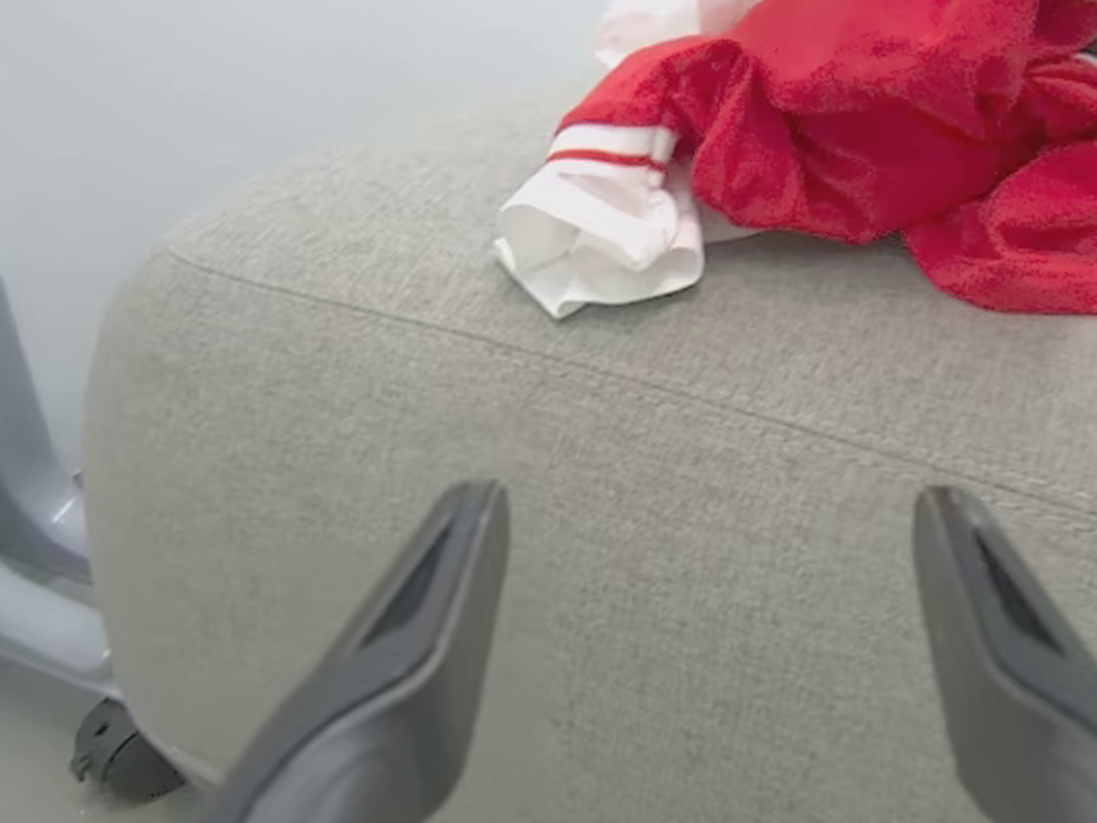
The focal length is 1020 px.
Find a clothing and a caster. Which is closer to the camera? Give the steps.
Clothing: pixel (857, 96), depth ≈ 28.6 cm
Caster: pixel (121, 765), depth ≈ 52.4 cm
Depths: 28.6 < 52.4
Answer: clothing
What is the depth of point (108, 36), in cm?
61.0
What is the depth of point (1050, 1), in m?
0.291
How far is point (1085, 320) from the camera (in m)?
0.310
